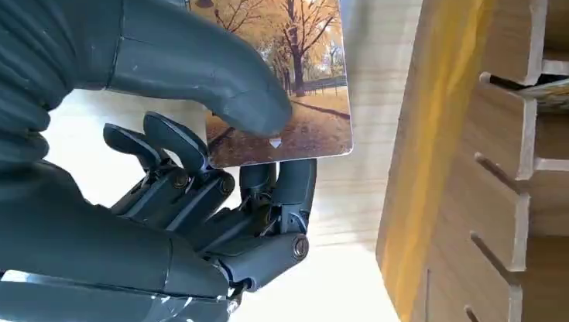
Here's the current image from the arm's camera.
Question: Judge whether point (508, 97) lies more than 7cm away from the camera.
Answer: yes

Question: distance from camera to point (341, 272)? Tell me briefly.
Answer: Point (341, 272) sits about 23.2cm away.

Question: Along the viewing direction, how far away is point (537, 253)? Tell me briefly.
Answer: 14.1cm or so.

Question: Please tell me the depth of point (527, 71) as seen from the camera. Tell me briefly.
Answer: It's about 8.9cm away.

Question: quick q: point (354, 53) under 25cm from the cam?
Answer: yes

